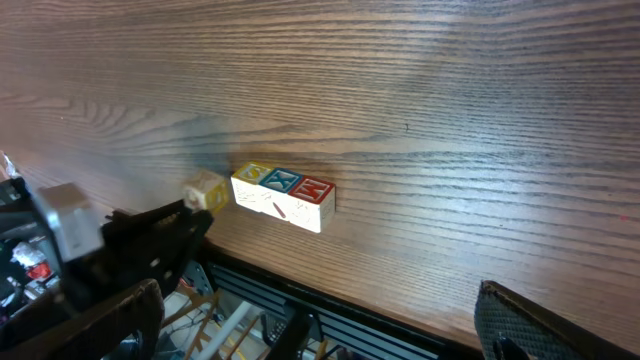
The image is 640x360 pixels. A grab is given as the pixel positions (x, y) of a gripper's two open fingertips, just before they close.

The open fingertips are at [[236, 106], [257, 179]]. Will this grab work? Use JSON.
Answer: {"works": false, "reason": "finger_hits_object"}

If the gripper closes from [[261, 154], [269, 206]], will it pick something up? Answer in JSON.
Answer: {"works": true}

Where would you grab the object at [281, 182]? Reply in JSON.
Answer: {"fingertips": [[327, 163], [334, 237]]}

